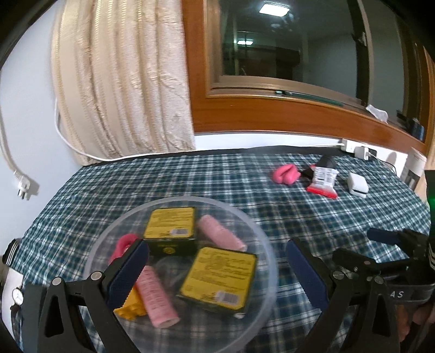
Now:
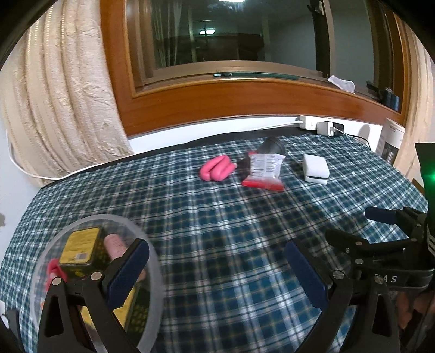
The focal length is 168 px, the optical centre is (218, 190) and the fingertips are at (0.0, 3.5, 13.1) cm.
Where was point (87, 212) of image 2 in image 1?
[157, 195]
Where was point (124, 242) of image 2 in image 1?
[223, 224]
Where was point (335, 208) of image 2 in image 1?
[372, 216]
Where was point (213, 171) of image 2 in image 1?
[285, 175]
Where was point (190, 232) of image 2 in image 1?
[275, 220]
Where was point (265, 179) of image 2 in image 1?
[325, 187]
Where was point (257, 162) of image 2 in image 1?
[319, 173]
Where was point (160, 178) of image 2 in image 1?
[235, 175]
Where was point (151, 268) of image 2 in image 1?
[265, 243]
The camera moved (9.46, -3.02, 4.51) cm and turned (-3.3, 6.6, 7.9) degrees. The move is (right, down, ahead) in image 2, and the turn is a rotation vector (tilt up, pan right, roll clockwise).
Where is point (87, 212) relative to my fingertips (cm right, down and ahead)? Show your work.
In image 1: (157, 195)
Lens distortion: too large to triangulate
Estimated depth ≈ 23.7 cm
Right of the camera ≈ -24.1 cm
Down from the camera ≈ 4.0 cm
From the fingertips = (right, down, depth) − fingertips = (-24.1, 4.0, 23.7) − (0.0, 3.5, 13.1) = (-24.1, 0.5, 10.6) cm
Would closing now pinch that exact spot? no
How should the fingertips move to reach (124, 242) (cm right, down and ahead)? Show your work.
In image 1: (223, 224)
Lens distortion: too large to triangulate
Estimated depth ≈ 16.6 cm
Right of the camera ≈ -10.9 cm
Down from the camera ≈ 6.0 cm
From the fingertips = (right, down, depth) − fingertips = (-10.9, 6.0, 16.6) − (0.0, 3.5, 13.1) = (-10.9, 2.5, 3.5) cm
Would closing now pinch that exact spot? no
